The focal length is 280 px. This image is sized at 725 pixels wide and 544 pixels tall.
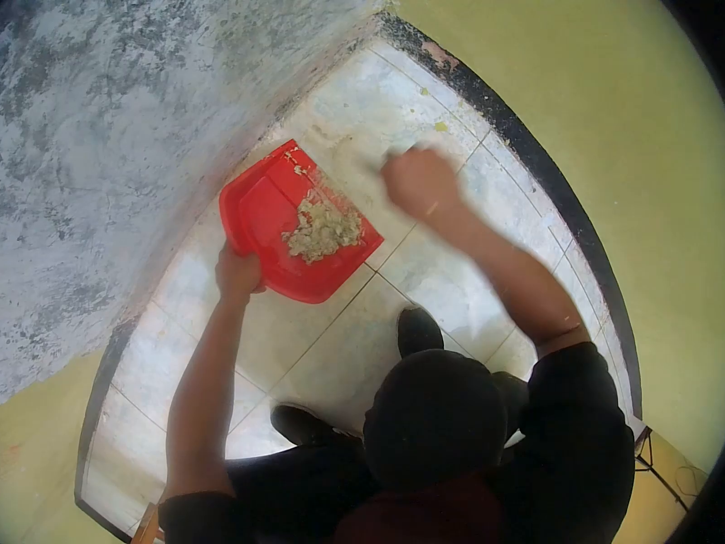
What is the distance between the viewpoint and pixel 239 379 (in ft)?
1.97

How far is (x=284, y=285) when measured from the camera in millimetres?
486

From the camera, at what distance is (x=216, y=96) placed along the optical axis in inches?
11.21

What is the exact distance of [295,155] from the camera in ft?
1.70

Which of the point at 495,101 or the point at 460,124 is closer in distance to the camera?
the point at 495,101

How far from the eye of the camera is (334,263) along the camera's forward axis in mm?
543

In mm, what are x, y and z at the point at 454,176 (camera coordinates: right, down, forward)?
(102, -103, 278)

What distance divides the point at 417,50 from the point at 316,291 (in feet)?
1.90

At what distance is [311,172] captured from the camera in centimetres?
52.5

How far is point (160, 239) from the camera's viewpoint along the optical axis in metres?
0.43

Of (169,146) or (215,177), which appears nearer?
(169,146)

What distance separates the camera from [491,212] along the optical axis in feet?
1.98

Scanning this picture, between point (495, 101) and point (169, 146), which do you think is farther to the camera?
point (495, 101)

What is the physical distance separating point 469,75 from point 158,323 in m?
0.94

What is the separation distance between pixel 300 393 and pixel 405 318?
1.002ft

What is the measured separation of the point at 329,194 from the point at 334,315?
0.26 meters

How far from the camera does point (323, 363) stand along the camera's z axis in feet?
1.99

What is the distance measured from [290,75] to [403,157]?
30.1 cm

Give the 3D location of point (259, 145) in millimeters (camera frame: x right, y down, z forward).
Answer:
(-210, -266, 510)

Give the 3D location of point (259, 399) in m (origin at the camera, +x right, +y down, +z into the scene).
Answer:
(-0.251, 0.323, 0.611)

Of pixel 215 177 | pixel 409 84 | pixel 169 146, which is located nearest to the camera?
pixel 169 146

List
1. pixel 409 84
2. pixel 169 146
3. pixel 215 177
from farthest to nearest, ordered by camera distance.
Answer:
pixel 409 84
pixel 215 177
pixel 169 146

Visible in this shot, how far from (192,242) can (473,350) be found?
0.72 metres
